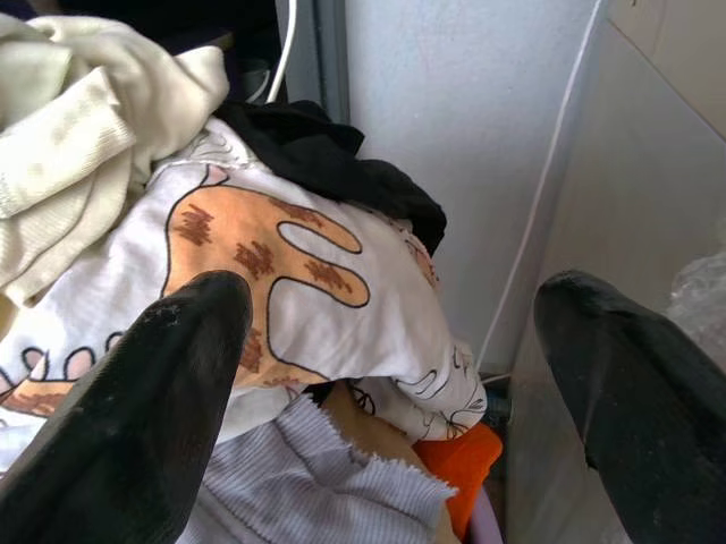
Q1. What's the depth to the spot at (601,49) (centimeters)?
A1. 52.9

Q2. delta depth the spot at (631,39) vs the spot at (41,370) (centimeters)?
A2. 28.9

Q3. What's the camera's distance to the spot at (649,69) (centimeters)?
A3. 37.1

Q4. Which one is farther, camera-wise: the spot at (41,382) or the spot at (669,66)?
A4. spot at (669,66)

